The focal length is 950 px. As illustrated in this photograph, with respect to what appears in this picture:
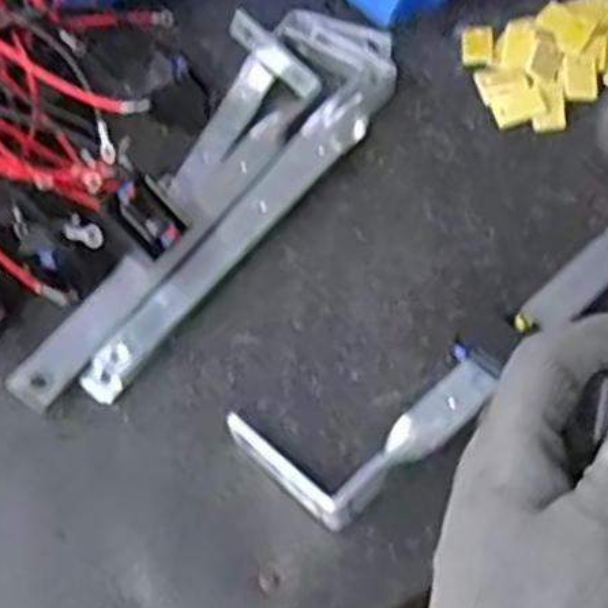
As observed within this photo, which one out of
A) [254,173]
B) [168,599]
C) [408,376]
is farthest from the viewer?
[254,173]

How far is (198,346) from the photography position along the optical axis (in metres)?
0.48

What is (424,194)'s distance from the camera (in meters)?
0.52

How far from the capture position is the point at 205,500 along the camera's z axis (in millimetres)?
442

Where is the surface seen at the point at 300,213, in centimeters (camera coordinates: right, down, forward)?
(-0.2, -5.0, 52.4)

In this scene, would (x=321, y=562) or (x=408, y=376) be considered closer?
(x=321, y=562)

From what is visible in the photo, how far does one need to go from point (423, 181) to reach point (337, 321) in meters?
0.10

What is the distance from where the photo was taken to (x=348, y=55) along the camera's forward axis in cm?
56.7

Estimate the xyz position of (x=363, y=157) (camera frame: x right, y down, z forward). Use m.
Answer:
(0.035, -0.085, 0.546)

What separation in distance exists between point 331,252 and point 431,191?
0.07 m

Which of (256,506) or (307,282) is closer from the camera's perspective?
(256,506)

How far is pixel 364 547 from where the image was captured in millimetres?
420

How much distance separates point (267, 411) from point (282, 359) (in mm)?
29

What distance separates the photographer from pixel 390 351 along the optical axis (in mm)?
477

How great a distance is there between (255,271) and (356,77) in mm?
148

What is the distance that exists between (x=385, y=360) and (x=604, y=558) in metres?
0.22

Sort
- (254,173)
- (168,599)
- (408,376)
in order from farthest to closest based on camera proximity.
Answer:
(254,173)
(408,376)
(168,599)

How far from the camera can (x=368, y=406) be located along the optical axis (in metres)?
0.46

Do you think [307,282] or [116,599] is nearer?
[116,599]

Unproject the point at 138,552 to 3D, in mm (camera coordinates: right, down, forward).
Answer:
(-73, 109, 431)

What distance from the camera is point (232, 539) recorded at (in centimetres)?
43.1

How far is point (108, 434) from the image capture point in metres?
0.46

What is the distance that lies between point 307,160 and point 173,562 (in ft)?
0.74
